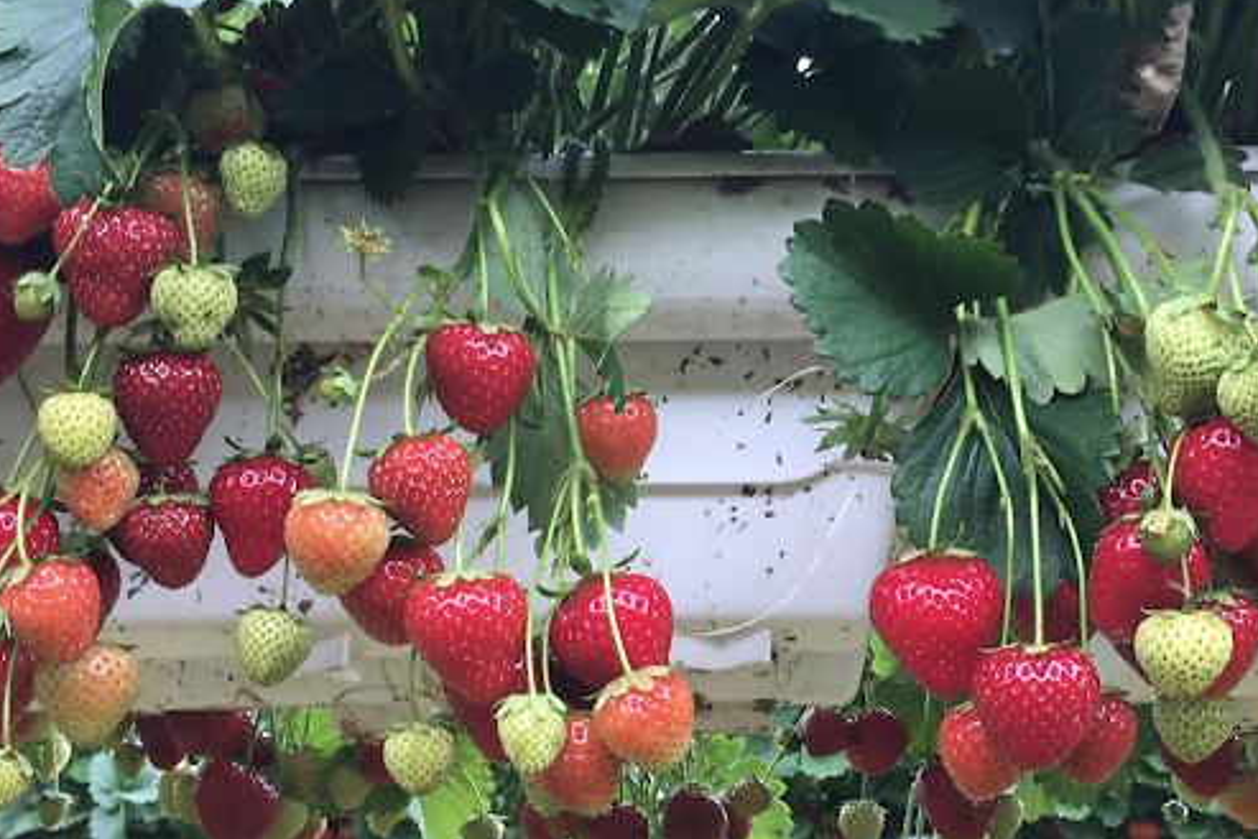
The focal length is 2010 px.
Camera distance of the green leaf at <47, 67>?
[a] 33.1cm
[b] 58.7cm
[b] 58.7cm
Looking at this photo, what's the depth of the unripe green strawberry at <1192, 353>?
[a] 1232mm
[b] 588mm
[b] 588mm
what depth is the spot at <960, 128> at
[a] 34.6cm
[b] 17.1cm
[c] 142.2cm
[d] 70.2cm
[d] 70.2cm
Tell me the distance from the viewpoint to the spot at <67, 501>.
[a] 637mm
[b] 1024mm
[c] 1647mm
[a] 637mm
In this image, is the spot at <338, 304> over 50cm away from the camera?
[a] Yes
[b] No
[a] Yes
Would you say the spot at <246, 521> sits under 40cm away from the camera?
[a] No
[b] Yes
[a] No
